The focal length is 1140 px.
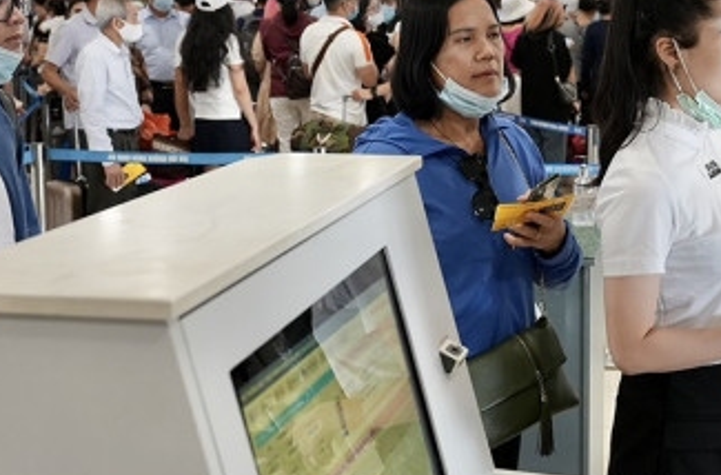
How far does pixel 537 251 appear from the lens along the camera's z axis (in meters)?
2.23

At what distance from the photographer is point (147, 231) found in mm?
988

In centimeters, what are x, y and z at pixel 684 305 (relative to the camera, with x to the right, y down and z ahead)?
(56, 12, 195)

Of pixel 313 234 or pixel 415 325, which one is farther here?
pixel 415 325

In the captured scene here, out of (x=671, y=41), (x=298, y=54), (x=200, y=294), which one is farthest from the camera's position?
(x=298, y=54)

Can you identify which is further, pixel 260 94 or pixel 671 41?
pixel 260 94

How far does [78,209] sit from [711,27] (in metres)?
5.28

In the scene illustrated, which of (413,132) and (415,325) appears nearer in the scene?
(415,325)

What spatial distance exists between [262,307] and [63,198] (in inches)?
227

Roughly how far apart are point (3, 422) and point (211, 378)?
0.46 ft

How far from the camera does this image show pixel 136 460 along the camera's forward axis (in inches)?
31.5

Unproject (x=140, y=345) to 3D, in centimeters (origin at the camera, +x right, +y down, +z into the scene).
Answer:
(-14, 7, 79)

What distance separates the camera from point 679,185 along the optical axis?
1.88 meters

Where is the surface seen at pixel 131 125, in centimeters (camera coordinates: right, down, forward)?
(-128, -64, 656)

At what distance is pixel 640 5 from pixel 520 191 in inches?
18.0

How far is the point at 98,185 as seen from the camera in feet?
23.0

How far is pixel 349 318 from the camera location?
1132 mm

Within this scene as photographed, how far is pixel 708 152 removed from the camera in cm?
199

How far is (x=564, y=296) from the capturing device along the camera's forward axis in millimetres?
3294

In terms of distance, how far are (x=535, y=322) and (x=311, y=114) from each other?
18.8 ft

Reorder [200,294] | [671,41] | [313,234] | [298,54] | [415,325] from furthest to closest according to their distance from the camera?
[298,54] → [671,41] → [415,325] → [313,234] → [200,294]

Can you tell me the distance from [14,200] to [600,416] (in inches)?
77.9

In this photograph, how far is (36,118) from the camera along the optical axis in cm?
854
